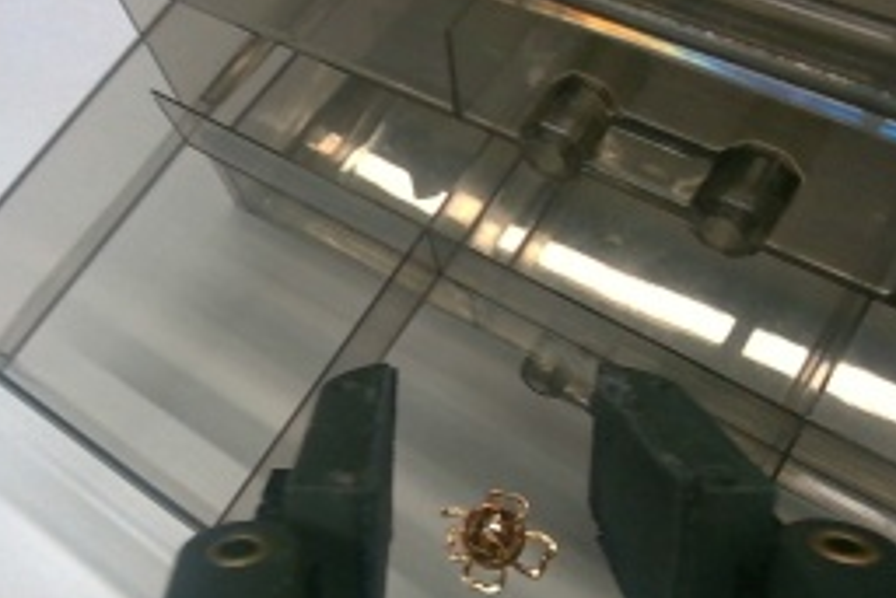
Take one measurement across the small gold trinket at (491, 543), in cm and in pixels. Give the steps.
Actual span ≈ 1.4 cm
Edge pixels: (453, 558), (532, 528)
Span in pixels = sqrt((532 - 453)^2 + (558 - 528)^2) = 85 px
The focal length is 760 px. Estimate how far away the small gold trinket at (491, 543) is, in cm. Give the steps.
Depth = focal length * actual span / span in pixels = 760 * 1.4 / 85 = 12.5 cm
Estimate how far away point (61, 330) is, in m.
0.20
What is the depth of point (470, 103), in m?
0.12
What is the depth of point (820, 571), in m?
0.06
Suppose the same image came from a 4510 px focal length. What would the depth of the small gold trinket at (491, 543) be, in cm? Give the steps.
Depth = focal length * actual span / span in pixels = 4510 * 1.4 / 85 = 74.3 cm
